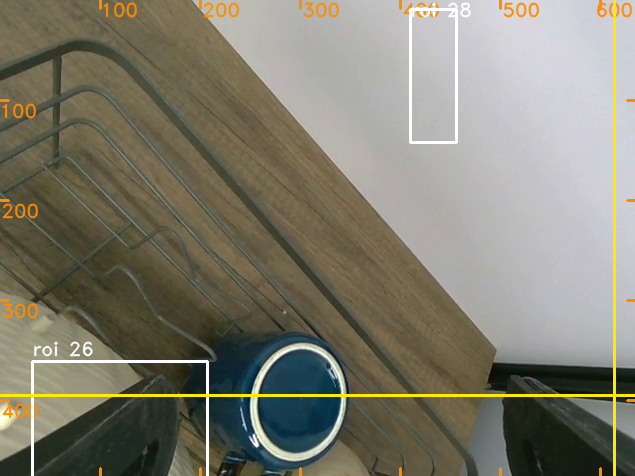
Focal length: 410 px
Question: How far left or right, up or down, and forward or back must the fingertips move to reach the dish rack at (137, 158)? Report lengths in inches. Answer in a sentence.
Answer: Head 6.3 in left, 0.1 in up and 9.8 in forward.

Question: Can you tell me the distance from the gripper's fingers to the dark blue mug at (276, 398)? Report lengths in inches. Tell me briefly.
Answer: approx 6.4 in

